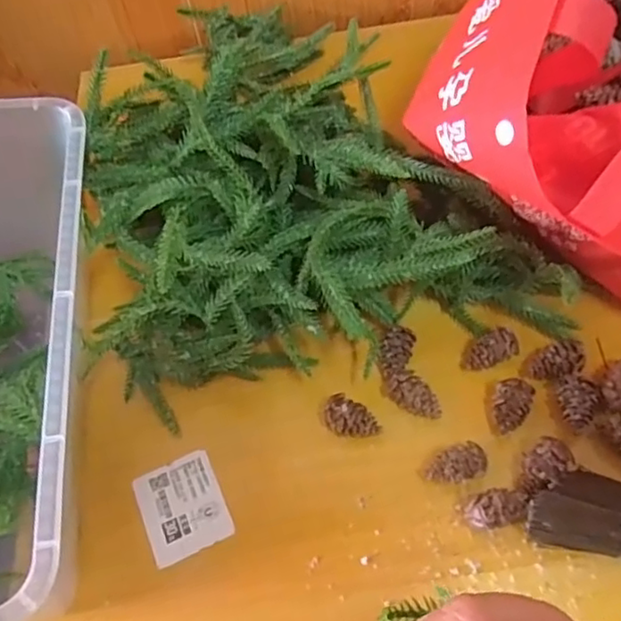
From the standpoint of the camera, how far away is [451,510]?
37.1 cm

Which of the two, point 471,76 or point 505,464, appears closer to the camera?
point 471,76

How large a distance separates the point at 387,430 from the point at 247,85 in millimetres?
340

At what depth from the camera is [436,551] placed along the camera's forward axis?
35.9 centimetres

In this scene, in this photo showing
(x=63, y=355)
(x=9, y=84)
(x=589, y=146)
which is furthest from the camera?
(x=9, y=84)

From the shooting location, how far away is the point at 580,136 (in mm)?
329

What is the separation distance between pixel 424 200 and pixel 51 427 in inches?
11.74

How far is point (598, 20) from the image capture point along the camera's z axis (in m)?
0.30

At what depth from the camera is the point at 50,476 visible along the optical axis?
10.29 inches

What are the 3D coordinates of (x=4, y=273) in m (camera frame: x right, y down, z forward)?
(-0.204, -0.025, 0.425)

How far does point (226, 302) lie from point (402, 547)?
175mm

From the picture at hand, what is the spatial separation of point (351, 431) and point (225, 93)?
23.4 centimetres

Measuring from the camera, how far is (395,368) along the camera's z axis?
40.9cm

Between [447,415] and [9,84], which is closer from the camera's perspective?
[447,415]

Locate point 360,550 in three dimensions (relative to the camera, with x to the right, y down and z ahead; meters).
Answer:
(0.028, 0.136, 0.363)

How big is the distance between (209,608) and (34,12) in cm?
54.5

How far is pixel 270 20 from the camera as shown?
1.935 ft

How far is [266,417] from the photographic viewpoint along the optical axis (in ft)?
1.36

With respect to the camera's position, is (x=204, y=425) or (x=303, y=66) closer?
(x=204, y=425)

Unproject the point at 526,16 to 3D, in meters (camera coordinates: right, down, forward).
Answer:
(0.108, -0.147, 0.319)

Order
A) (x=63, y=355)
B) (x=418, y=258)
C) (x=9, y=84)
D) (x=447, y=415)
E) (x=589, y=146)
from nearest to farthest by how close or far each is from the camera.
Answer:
(x=63, y=355)
(x=589, y=146)
(x=418, y=258)
(x=447, y=415)
(x=9, y=84)

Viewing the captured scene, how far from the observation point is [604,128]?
322 mm

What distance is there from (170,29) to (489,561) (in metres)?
0.55
